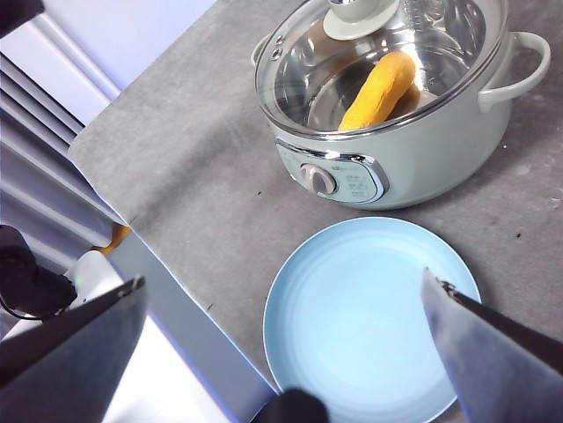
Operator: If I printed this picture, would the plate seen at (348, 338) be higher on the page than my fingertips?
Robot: no
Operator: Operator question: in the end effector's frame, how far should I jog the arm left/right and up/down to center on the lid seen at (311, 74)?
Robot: right by 0.029 m, up by 0.052 m
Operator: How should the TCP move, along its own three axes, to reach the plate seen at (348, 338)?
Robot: right by 0.057 m, down by 0.176 m, forward by 0.190 m
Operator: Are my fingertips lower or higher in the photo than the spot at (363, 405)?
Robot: higher
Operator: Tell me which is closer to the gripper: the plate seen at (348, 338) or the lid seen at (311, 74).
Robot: the plate
